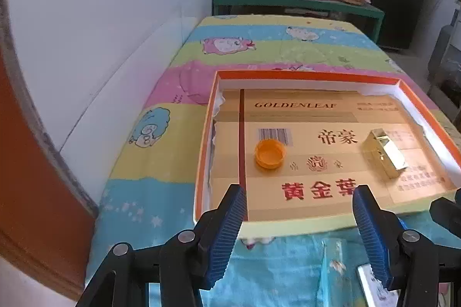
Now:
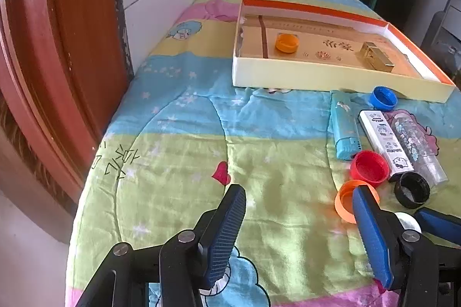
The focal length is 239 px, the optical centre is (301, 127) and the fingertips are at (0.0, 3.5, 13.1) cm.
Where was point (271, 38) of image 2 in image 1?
[250, 144]
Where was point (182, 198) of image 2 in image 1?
out of view
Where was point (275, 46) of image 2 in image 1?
[255, 161]
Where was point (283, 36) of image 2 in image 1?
[265, 143]
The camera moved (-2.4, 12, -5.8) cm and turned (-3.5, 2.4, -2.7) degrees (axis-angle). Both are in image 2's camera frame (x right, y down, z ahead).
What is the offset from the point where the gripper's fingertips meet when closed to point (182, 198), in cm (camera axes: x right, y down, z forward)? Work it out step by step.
Same point in image 1: out of view, so can't triangulate
Depth by eye ≈ 13.7 cm
Right of the camera ≈ -7.7 cm
Down from the camera ≈ 4.6 cm
Offset = (right, down, depth) − fingertips = (-7.7, 4.6, 13.7) − (0.0, 3.5, 13.1) = (-7.7, 1.1, 0.6) cm
Would closing now pinch that exact spot? no
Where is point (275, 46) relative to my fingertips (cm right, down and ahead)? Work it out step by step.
Same point in image 1: (255, 161)
Lens distortion: small
With the camera's turn undone = (255, 161) rotated by (3.5, -2.4, 2.7) degrees = (244, 144)
Disparity in y = 144 − 46 = 98 px
Pixels from centre = 144 − 127 = 17 px
Depth = (focal length × move down − pixels from centre × move ahead) / disparity = (239 × 12 − 17 × (-5.8)) / 98 = (2868 − (-98.6)) / 98 = 2966.6 / 98 = 30.3 cm
Right of the camera ≈ -3.4 cm
Down from the camera ≈ -10.7 cm
Offset = (right, down, depth) − fingertips = (-3.4, -10.7, 30.3) − (0.0, 3.5, 13.1) = (-3.4, -14.2, 17.2) cm
Would closing now pinch that exact spot? no
